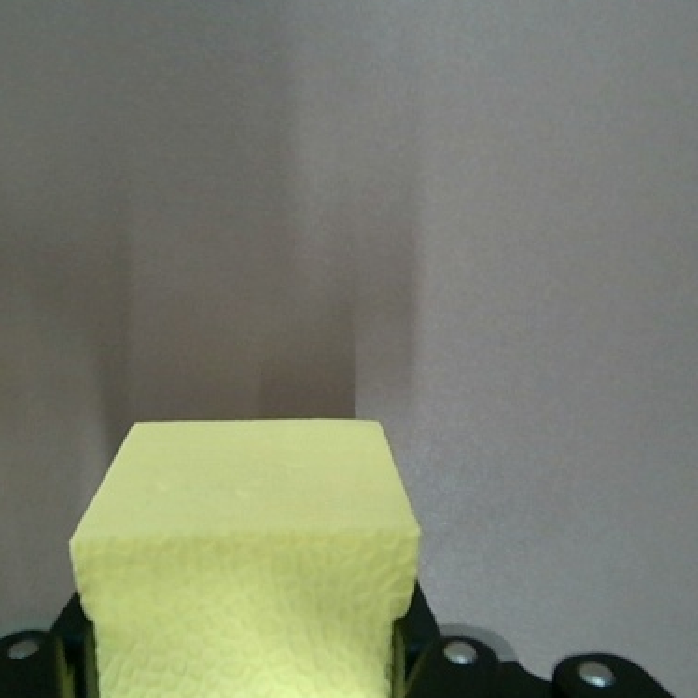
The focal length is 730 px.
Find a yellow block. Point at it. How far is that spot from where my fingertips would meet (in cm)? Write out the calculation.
Where the fingertips would meet: pixel (255, 611), depth ≈ 16.4 cm
Yellow block: pixel (247, 549), depth ≈ 12.4 cm
Forward = object depth − fingertip depth = 12.4 − 16.4 = -4.0 cm
Right of the fingertips ≈ 0.1 cm
Down from the fingertips ≈ -2.6 cm
Distance = √(forward² + right² + down²) = √((-4.0)² + 0.1² + (-2.6)²) = 4.8 cm
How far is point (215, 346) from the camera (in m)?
0.200
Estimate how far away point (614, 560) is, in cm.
20.9
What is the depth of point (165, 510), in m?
0.130
